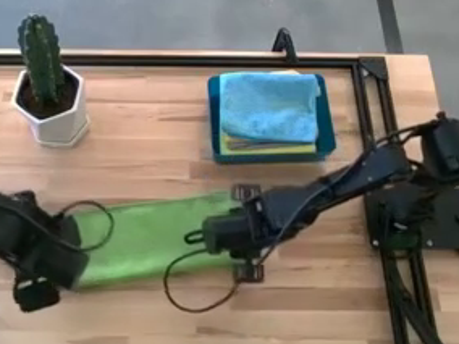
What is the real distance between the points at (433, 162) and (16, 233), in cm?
55.7
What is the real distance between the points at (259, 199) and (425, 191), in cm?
25.4
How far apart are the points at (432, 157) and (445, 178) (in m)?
0.041
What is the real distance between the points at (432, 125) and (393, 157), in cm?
7.7
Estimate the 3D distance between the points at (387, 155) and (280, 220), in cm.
17.9
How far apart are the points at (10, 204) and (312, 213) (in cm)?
43.5
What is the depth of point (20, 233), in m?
0.644
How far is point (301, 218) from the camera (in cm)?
75.8
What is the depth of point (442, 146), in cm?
67.9
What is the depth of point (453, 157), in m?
0.668
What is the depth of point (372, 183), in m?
0.689
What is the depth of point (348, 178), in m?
0.713
